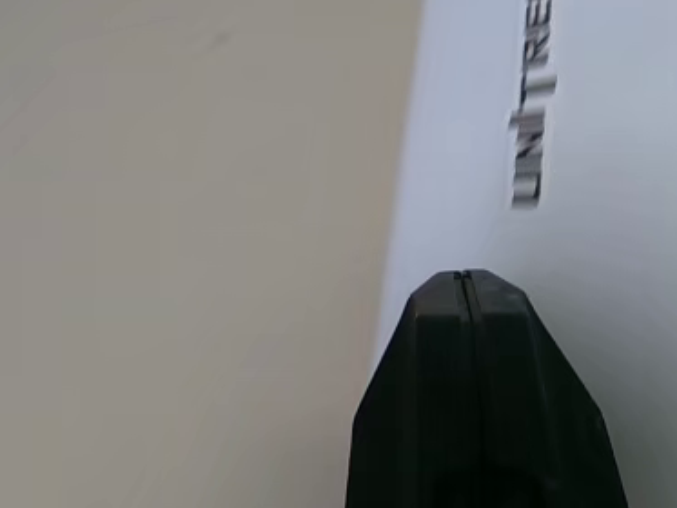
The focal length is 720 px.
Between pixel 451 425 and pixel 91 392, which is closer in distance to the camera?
pixel 451 425

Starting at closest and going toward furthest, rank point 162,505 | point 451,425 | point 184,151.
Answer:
point 451,425, point 162,505, point 184,151

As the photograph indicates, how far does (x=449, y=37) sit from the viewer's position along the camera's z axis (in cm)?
18.9

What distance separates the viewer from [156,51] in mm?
260

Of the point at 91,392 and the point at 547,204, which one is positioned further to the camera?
the point at 91,392

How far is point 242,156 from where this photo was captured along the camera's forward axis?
0.23 m

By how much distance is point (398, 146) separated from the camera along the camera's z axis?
0.21m

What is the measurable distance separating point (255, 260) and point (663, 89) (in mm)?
118

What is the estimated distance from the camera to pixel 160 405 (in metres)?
0.20

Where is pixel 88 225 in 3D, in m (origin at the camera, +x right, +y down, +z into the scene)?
(-0.080, -0.009, 0.240)

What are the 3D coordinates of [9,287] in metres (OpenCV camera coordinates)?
(-0.106, 0.011, 0.242)

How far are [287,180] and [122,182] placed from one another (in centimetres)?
6.1

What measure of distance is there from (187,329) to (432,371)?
136mm

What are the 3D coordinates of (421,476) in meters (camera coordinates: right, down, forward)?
(0.009, 0.023, 0.074)

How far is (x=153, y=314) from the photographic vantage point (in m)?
0.22

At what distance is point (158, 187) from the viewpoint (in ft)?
0.77

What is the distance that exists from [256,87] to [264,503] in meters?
0.13

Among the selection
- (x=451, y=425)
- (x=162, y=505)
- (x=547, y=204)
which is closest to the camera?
(x=451, y=425)

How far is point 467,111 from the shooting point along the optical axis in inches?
6.99

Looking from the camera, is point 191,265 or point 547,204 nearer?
point 547,204

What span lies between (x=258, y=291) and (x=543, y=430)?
0.451 ft

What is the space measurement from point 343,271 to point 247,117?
2.63 inches

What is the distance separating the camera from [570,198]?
0.512ft
